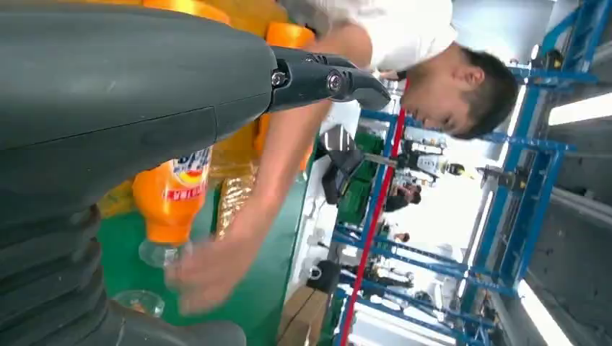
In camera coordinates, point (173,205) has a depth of 32.0 centimetres.
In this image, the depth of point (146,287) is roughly 40.7 centimetres.
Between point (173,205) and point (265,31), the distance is 32.4 centimetres.
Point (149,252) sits 34.7 centimetres from the camera.
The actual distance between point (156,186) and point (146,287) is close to 18.0 centimetres.
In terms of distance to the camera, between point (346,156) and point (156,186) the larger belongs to point (346,156).
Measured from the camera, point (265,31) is 49.5 centimetres away.
